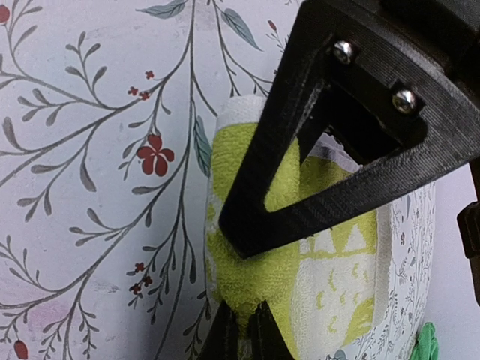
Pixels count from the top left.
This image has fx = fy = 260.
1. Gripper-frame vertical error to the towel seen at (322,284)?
Down: 2.1 cm
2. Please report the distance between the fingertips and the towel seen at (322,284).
Approximately 5.7 cm
